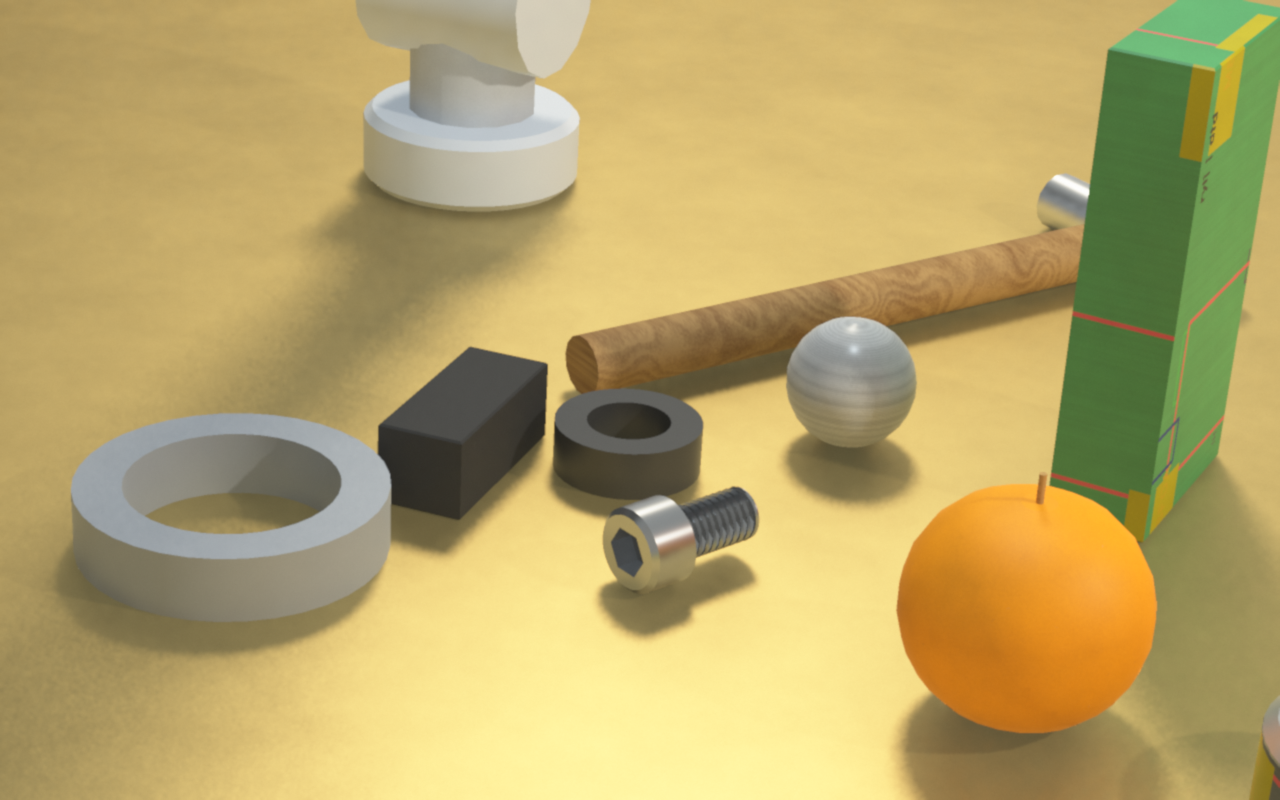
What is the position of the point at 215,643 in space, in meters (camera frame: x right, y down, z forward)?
(-0.140, 0.080, 0.857)

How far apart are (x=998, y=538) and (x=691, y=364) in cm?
27.4

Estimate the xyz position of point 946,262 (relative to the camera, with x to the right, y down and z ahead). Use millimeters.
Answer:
(132, -59, 1125)

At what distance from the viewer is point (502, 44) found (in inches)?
46.59

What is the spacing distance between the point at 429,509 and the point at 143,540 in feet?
0.387

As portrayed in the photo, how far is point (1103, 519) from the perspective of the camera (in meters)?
0.815

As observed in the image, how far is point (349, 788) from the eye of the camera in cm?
78.5

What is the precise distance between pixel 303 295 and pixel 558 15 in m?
0.194

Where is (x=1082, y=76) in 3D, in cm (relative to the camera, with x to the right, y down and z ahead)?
(24.7, -18.0, 145.1)

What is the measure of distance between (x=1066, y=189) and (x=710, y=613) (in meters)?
0.407

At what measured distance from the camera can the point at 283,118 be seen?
1.320m

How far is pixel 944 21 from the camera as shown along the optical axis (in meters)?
1.532

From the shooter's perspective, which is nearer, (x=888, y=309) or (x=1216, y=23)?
(x=1216, y=23)

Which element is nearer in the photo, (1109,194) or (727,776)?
(727,776)

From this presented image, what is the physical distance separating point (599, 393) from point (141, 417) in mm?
177

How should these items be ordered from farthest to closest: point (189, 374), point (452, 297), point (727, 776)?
1. point (452, 297)
2. point (189, 374)
3. point (727, 776)

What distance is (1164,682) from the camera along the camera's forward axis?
0.866 metres

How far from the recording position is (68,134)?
4.210 feet

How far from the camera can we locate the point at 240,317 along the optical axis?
3.592 feet

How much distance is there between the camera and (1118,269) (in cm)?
91.9

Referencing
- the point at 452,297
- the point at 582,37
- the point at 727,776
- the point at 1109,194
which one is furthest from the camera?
the point at 582,37

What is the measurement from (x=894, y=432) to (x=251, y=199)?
356mm

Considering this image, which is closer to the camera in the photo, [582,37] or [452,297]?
[452,297]
